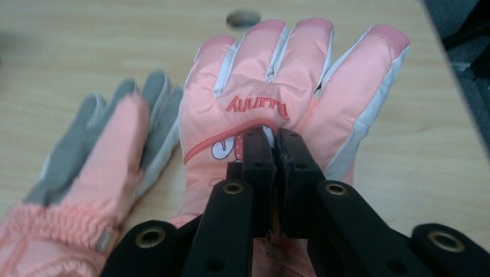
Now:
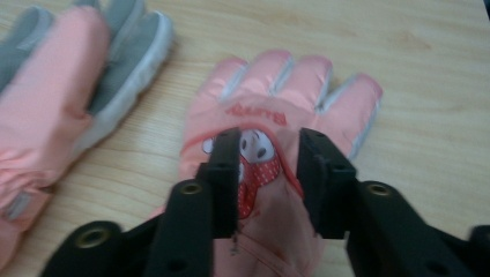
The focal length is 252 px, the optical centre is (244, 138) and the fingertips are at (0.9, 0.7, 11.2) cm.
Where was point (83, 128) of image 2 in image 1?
[139, 180]
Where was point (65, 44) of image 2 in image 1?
[124, 123]
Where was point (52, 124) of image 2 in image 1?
[123, 179]
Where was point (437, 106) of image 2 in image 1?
[409, 128]
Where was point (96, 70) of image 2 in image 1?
[145, 137]
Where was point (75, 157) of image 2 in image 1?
[134, 202]
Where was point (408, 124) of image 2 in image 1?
[387, 145]
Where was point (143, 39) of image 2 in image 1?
[173, 108]
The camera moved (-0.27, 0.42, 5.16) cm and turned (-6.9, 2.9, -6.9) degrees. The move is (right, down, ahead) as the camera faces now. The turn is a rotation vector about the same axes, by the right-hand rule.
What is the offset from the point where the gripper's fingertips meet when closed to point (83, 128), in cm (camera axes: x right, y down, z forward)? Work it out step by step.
In image 1: (139, 180)
Lens distortion: small
With the camera's turn undone = (139, 180) rotated by (6.9, -2.9, 6.9) degrees = (122, 136)
Shift in x = 122 - 83 = 39 px
Pixels from centre = 122 - 244 = -122 px
Depth = (focal length × move right - pixels from centre × move ahead) / shift = (252 × (-0.27) - (-122) × 5.16) / 39 = (-68.04 - (-629.52)) / 39 = 561.48 / 39 = 14.4 cm
Right of the camera = (x - centre x) × depth / focal length = (83 - 244) × 14.4 / 252 = -9.2 cm
Down from the camera = (y - centre y) × depth / focal length = (128 - 138) × 14.4 / 252 = -0.6 cm
Offset = (right, down, depth) - fingertips = (-9.2, -0.6, 14.4) - (0.9, 0.7, 11.2) = (-10.1, -1.3, 3.2) cm
If I closed now, would that point be between the fingertips? no
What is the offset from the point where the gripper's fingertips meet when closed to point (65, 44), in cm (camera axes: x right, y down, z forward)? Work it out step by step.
In image 1: (124, 123)
Lens distortion: small
With the camera's turn undone = (124, 123) rotated by (6.9, -2.9, 6.9) degrees = (110, 76)
Shift in x = 110 - 65 = 45 px
Pixels from centre = 110 - 244 = -134 px
Depth = (focal length × move right - pixels from centre × move ahead) / shift = (252 × (-0.27) - (-134) × 5.16) / 45 = (-68.04 - (-691.44)) / 45 = 623.4 / 45 = 13.9 cm
Right of the camera = (x - centre x) × depth / focal length = (65 - 244) × 13.9 / 252 = -9.9 cm
Down from the camera = (y - centre y) × depth / focal length = (44 - 138) × 13.9 / 252 = -5.2 cm
Offset = (right, down, depth) - fingertips = (-9.9, -5.2, 13.9) - (0.9, 0.7, 11.2) = (-10.8, -5.9, 2.7) cm
If I closed now, would that point be between the fingertips? no
